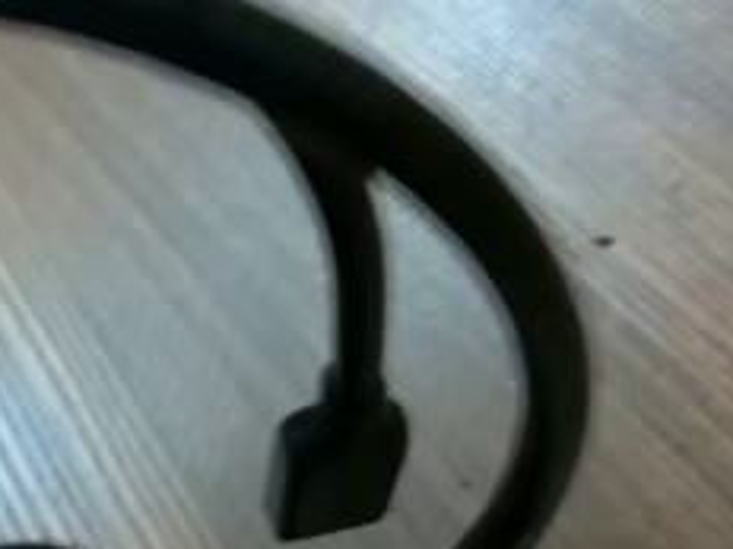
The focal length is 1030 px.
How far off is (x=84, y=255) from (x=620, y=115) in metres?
0.18

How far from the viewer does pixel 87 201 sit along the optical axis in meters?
0.35

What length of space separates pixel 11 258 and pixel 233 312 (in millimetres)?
97

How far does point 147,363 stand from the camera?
32.1cm

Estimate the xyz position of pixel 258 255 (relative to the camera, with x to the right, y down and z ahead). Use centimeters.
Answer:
(-3.4, -0.6, 31.5)

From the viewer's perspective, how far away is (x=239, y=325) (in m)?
0.31

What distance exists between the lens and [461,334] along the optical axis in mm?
283

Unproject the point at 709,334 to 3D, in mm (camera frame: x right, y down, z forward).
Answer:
(80, 14, 259)

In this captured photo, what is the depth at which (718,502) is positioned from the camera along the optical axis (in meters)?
0.25

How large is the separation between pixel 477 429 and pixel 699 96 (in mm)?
102

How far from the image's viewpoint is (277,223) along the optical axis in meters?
0.32

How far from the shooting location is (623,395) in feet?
0.86

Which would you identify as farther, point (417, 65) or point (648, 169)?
point (417, 65)

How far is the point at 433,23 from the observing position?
0.31 metres

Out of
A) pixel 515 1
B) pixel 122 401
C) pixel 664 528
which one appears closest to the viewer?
pixel 664 528

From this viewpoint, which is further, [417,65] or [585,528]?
[417,65]

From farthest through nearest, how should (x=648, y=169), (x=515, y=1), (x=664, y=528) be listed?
(x=515, y=1) > (x=648, y=169) > (x=664, y=528)

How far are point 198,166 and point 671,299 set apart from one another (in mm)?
151

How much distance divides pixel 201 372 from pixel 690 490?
14.1 centimetres

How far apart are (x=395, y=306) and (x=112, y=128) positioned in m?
0.13

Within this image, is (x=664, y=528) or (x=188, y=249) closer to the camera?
(x=664, y=528)

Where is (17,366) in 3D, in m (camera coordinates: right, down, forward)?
(-0.121, 0.032, 0.343)

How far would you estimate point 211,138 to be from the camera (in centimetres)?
33.3
